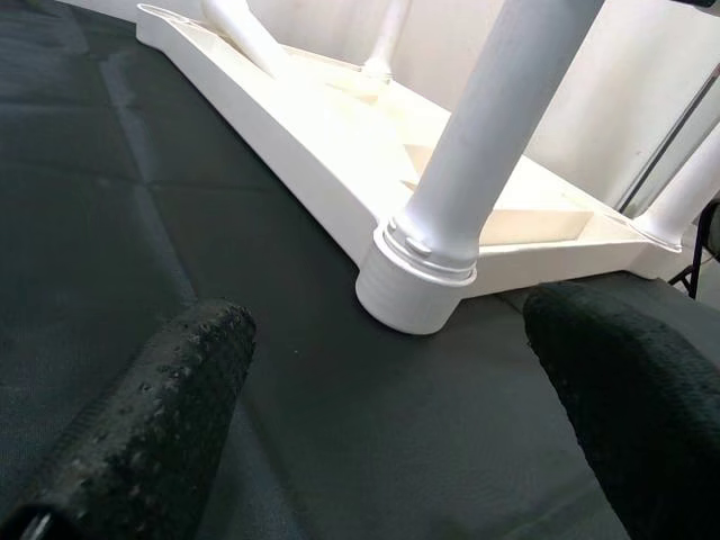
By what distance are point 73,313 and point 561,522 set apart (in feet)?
0.651

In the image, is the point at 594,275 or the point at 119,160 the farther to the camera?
the point at 594,275

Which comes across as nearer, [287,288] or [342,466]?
[342,466]

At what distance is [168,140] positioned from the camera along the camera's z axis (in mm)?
328

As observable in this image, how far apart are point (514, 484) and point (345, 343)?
0.090 m

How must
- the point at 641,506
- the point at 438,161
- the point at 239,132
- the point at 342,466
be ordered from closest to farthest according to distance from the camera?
1. the point at 641,506
2. the point at 342,466
3. the point at 438,161
4. the point at 239,132

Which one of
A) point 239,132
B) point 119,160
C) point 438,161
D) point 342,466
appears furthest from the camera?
point 239,132

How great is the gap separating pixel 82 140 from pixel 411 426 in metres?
0.258

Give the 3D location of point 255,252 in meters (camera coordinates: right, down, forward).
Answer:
(-0.059, -0.009, 0.247)

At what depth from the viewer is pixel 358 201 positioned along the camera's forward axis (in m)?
0.269

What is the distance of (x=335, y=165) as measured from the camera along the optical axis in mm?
300

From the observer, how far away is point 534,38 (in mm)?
174

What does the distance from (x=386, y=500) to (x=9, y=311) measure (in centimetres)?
14.4

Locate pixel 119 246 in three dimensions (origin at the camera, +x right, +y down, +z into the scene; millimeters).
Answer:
(-113, -10, 210)

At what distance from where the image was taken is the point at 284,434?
159 millimetres

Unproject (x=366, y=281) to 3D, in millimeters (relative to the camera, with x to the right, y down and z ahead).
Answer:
(0, 6, 237)

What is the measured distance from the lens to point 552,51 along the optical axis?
17.5 cm

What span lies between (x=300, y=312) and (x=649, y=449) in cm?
17.0

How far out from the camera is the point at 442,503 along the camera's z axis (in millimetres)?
160

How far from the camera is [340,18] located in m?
0.733

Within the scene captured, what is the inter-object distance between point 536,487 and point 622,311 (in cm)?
13.5

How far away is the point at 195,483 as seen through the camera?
6.7cm

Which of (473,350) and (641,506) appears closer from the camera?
(641,506)
